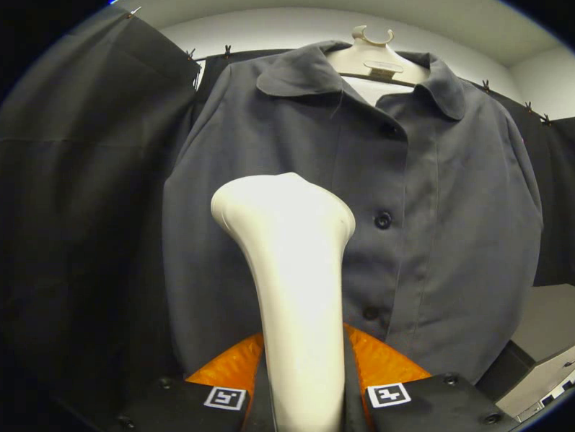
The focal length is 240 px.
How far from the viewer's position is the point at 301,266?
4.18 inches

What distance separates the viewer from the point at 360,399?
0.191ft

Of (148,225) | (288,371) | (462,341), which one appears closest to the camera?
(288,371)

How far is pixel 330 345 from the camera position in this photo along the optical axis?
89mm

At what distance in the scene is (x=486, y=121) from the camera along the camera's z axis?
188 mm

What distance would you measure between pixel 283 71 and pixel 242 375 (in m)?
0.294

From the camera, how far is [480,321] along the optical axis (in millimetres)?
157

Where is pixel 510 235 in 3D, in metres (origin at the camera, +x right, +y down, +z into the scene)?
(0.235, 0.018, 0.166)

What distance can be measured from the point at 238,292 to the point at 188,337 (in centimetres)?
7.0

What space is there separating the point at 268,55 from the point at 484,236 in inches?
13.97

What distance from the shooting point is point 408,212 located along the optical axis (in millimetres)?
188

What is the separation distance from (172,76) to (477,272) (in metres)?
1.189

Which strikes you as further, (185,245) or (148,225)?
(148,225)

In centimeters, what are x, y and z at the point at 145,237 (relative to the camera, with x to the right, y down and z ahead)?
(-48.8, 7.3, 70.1)

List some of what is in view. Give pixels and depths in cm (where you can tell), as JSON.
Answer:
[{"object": "big dark gray shirt", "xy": [440, 209], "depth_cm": 18.4}, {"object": "white garment steamer", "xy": [291, 281], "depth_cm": 10.3}, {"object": "pale hanger", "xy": [376, 60]}]

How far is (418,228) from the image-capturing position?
0.605 feet

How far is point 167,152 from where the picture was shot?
31.77 inches

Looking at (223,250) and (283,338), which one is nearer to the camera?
(283,338)
